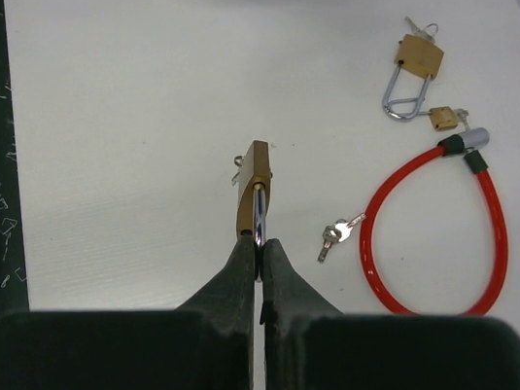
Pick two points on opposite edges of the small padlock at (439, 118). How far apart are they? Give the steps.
Physical size ≈ 3.4 cm
Edge pixels: (430, 120), (457, 115)
Size in pixels = sqrt((457 - 430)^2 + (120 - 115)^2) = 27 px
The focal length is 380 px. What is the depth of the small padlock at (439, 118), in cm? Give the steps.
Depth = focal length * physical size / size in pixels = 380 * 3.4 / 27 = 47.9 cm
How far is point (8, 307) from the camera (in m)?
0.358
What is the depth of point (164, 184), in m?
0.400
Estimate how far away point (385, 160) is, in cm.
44.6
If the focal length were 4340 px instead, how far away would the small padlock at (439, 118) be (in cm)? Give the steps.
Depth = focal length * physical size / size in pixels = 4340 * 3.4 / 27 = 546.5 cm
